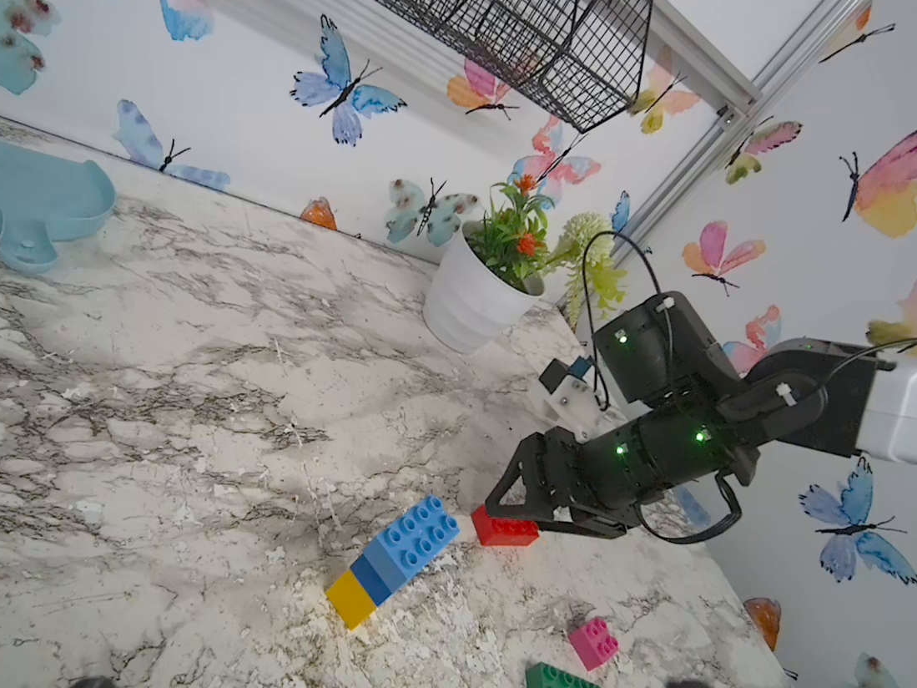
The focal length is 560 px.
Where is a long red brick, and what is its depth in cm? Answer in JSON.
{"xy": [503, 527], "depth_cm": 51.5}
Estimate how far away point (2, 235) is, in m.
0.435
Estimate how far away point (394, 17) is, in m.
0.630
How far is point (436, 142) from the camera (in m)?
0.751
